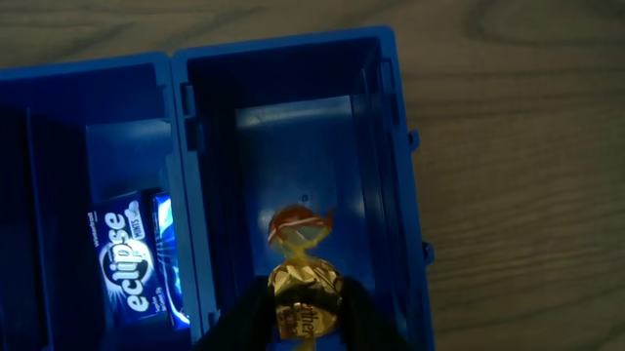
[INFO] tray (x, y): (399, 146)
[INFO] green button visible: No.
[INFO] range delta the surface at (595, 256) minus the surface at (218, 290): 3.5 inches.
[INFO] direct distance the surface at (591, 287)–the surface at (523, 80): 6.1 inches.
